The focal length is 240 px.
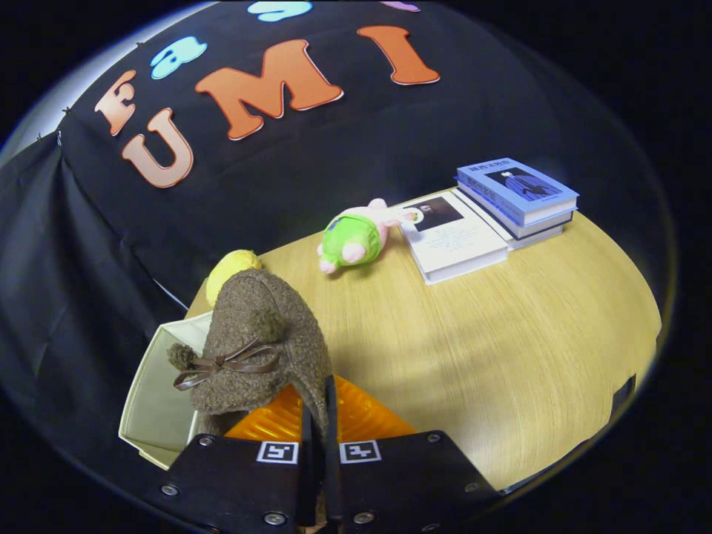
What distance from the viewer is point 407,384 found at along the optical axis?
29.4 centimetres

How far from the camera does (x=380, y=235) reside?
462mm

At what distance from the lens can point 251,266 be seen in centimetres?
53.8

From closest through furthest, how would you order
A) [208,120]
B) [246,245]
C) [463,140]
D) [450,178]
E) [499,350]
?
1. [499,350]
2. [208,120]
3. [463,140]
4. [450,178]
5. [246,245]

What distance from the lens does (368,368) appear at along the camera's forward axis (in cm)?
33.1

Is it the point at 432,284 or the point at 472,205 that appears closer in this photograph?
the point at 432,284

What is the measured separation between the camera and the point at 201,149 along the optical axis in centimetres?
53.2

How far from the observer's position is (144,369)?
222 millimetres

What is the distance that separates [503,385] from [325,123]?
0.729m

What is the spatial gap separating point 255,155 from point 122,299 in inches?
31.37

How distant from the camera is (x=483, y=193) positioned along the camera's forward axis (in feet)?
1.447

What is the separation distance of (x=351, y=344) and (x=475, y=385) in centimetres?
20.9

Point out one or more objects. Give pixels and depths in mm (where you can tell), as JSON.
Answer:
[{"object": "brown woolly shoe", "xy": [258, 348]}, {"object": "table", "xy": [506, 348], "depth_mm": 273}]

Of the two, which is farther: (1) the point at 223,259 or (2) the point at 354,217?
(1) the point at 223,259

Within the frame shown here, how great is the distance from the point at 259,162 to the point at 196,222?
336mm

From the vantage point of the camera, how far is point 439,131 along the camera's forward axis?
22.29 inches

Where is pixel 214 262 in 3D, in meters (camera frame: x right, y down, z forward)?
(-0.537, -0.026, 0.819)

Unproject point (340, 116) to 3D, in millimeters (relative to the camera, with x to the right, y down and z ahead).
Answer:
(-23, -460, 528)
